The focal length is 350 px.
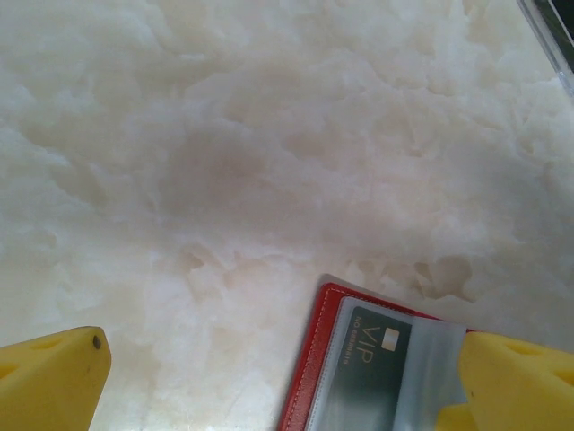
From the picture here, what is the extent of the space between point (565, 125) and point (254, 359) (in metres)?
0.262

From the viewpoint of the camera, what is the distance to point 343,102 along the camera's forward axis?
0.206 m

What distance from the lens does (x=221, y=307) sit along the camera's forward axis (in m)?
0.180

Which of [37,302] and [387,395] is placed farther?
[387,395]

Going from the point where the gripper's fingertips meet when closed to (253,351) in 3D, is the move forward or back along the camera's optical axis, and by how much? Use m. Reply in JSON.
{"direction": "forward", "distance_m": 0.088}

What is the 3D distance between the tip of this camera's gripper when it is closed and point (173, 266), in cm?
10.0

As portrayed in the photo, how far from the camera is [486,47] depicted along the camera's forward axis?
0.769 feet

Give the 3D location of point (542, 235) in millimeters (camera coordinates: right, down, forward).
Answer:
(173, 11, 231)

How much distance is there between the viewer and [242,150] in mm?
190

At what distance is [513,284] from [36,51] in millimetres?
300

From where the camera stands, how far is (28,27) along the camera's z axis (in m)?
0.171

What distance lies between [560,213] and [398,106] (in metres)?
0.136

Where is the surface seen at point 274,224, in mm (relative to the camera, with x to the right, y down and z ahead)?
(-3, 3, 190)

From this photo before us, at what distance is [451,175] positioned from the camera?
8.63 inches

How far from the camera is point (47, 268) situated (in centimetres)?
16.3

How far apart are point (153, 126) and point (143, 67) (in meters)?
0.031

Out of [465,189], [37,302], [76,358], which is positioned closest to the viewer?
[76,358]

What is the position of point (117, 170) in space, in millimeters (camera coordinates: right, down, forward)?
(-81, -24, 175)

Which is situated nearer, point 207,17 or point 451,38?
point 207,17

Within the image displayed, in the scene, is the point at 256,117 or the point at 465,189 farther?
the point at 465,189

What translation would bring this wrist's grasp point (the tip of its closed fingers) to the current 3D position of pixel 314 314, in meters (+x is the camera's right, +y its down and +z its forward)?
(0.017, 0.017, 0.096)

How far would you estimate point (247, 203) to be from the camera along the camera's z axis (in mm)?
188

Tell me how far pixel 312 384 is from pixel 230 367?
0.043 meters

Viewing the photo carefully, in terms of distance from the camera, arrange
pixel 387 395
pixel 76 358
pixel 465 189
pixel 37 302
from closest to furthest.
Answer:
pixel 76 358 < pixel 37 302 < pixel 387 395 < pixel 465 189

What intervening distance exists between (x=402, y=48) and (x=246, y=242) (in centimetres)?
15.6

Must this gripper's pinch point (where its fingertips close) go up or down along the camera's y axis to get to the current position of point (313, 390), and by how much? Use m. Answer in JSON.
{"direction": "down", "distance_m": 0.054}

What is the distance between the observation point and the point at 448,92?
22.4 cm
